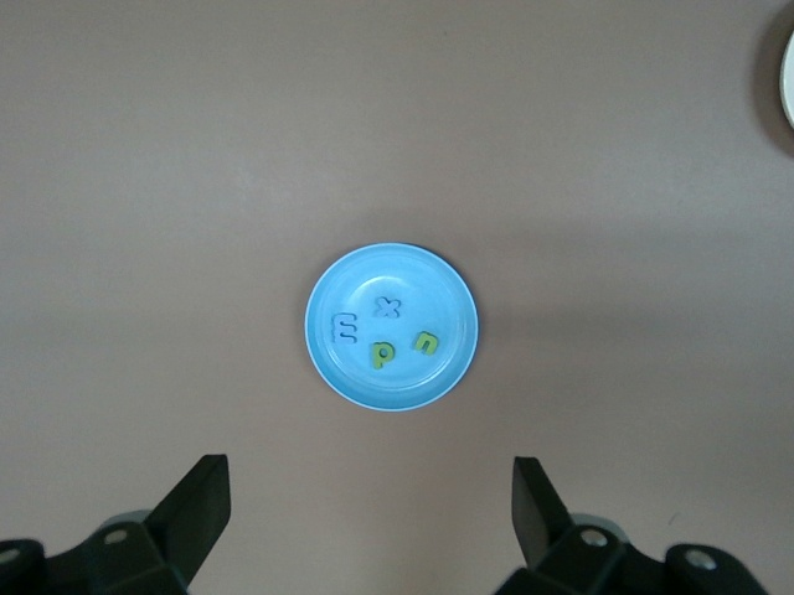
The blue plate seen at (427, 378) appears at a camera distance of 58.1 cm.
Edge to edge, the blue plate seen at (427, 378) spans 20.1 cm.
